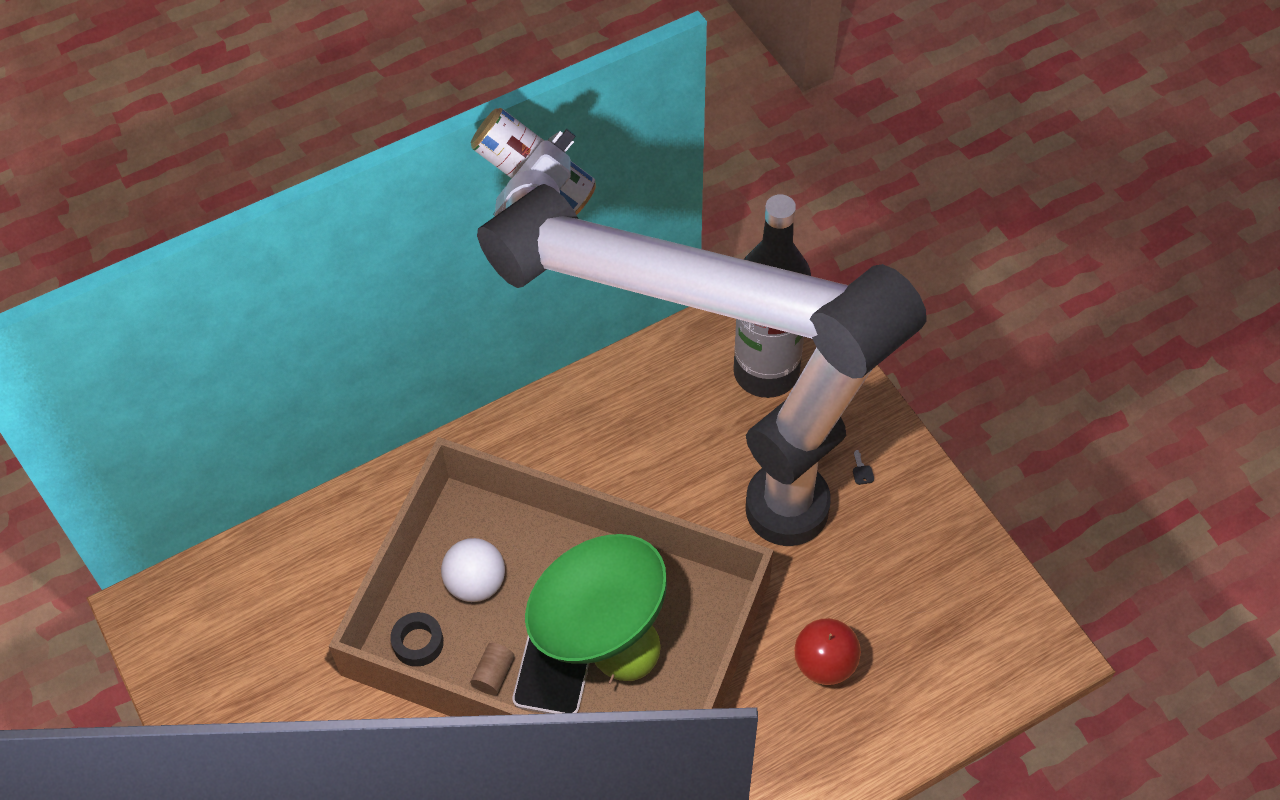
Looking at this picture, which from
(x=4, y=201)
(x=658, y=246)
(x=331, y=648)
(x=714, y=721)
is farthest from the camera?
(x=4, y=201)

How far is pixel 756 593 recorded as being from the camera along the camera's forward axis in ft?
5.746

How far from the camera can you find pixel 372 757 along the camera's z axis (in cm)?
130.0

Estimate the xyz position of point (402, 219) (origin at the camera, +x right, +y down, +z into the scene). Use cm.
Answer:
(-27.5, -20.9, 200.5)

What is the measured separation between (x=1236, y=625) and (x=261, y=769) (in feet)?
5.623

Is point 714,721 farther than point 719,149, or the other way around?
point 719,149

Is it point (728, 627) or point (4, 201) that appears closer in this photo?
point (728, 627)

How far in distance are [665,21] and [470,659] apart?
174.5 cm

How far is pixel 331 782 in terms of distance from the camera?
1344 millimetres

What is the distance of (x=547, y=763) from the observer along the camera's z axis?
4.333ft

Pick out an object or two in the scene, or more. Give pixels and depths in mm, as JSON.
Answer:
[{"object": "cylinder", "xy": [492, 669], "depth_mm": 1758}, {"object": "bowl", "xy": [596, 599], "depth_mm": 1767}]

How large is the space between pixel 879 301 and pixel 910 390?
4.428ft

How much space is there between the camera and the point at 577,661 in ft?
5.502

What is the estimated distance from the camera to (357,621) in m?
1.765

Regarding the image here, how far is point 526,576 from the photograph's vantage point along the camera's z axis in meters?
1.845

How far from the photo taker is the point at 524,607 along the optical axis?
182.6 cm

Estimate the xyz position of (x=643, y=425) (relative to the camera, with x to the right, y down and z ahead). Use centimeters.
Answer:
(0.4, 2.9, 194.5)

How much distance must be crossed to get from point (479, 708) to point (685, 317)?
0.551 meters
